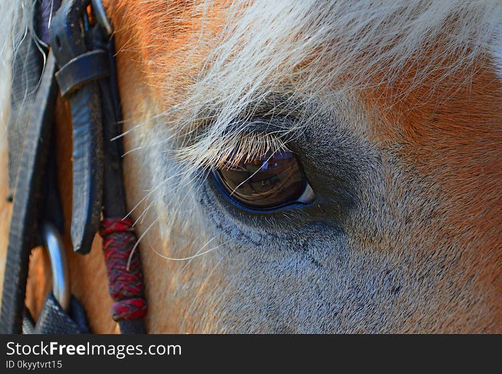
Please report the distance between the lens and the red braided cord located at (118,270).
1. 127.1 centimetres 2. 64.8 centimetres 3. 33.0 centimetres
3
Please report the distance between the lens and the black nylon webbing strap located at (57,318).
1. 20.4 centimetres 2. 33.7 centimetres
2
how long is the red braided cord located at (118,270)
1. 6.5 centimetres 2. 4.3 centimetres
2
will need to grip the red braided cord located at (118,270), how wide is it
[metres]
0.014 metres
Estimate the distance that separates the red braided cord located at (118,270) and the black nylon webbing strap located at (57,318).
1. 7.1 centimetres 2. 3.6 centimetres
2
